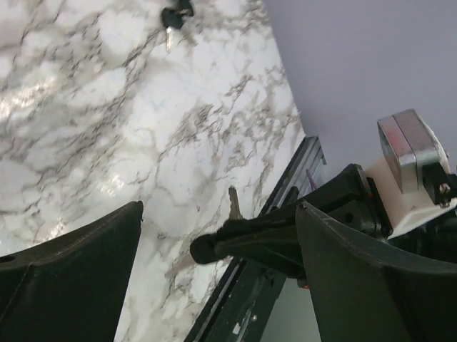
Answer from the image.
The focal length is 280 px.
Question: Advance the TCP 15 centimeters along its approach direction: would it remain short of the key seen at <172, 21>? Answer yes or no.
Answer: yes

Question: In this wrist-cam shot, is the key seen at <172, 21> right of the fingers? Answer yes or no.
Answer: no

